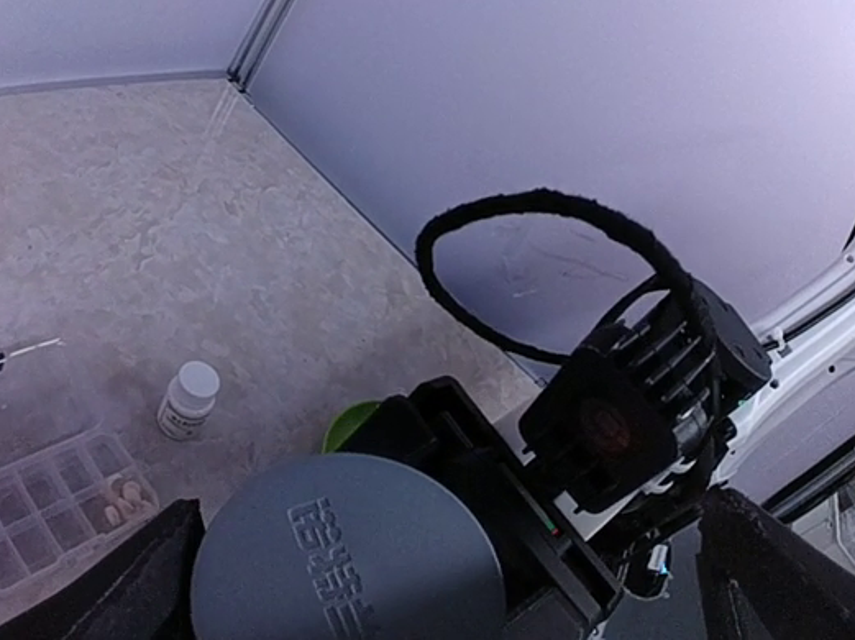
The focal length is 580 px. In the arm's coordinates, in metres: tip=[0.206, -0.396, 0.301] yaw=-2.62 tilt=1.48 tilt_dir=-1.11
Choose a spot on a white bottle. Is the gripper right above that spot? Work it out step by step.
White bottle: at (189, 401)
Spot straight below the gripper: below the picture
Gap right in the picture ≈ -0.040 m
Gap up in the picture ≈ 0.187 m
Picture right, in the arm's axes = (cos(yaw), sin(yaw)) = (cos(-2.62), sin(-2.62)) = (-0.867, -0.498)
Picture up, in the arm's axes = (-sin(yaw), cos(yaw)) = (0.498, -0.867)
Move = gap right * picture right + gap up * picture up = -0.040 * (-0.867, -0.498) + 0.187 * (0.498, -0.867) = (0.128, -0.142) m
New position = tip + move = (0.206, -0.396) + (0.128, -0.142) = (0.334, -0.538) m
Distance to move = sqrt(0.128^2 + (-0.142)^2) = 0.191 m
Lined up (within 0.02 m)? 0.191 >= 0.02, so no
